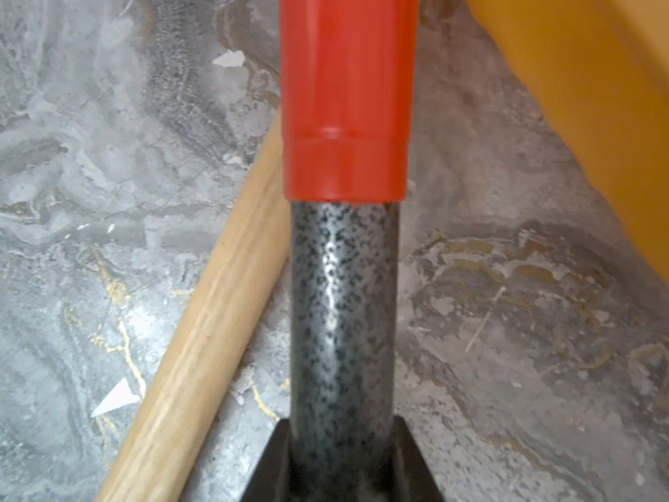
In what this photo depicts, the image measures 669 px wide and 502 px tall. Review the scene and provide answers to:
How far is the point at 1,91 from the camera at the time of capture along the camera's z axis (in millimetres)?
156

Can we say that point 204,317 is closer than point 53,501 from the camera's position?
Yes

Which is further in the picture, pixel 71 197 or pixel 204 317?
pixel 71 197

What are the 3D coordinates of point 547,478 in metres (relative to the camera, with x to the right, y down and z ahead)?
(0.075, 0.074, 0.132)

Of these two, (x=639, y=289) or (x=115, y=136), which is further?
(x=115, y=136)

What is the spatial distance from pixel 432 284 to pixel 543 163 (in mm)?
59

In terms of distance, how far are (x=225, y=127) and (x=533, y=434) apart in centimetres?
15.8

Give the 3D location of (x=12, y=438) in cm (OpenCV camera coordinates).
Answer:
(-12.6, 6.8, 15.1)

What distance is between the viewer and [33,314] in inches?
5.97

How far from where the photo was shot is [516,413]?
0.437 ft

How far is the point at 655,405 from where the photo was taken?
0.423ft

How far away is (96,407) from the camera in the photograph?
0.148 metres

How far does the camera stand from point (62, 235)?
0.151m

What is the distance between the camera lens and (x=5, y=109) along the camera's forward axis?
15.5 centimetres

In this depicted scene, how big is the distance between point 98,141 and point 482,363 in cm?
17.1

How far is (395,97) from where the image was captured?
0.206 feet

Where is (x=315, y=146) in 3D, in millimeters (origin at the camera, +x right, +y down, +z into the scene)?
(-3, -17, 63)

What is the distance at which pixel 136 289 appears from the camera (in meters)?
0.148

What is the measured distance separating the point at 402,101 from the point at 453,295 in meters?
0.088

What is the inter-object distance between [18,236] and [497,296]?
19.1cm
